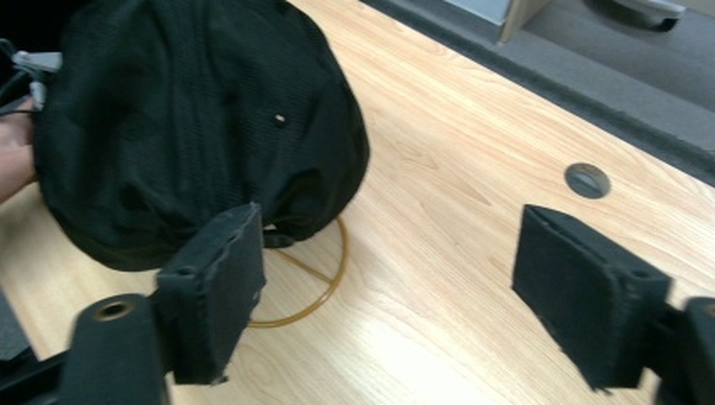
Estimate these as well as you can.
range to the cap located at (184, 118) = 6.3 in
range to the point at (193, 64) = 6.3 in
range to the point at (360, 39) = 22.2 in
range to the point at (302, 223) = 8.1 in
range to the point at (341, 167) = 8.0 in
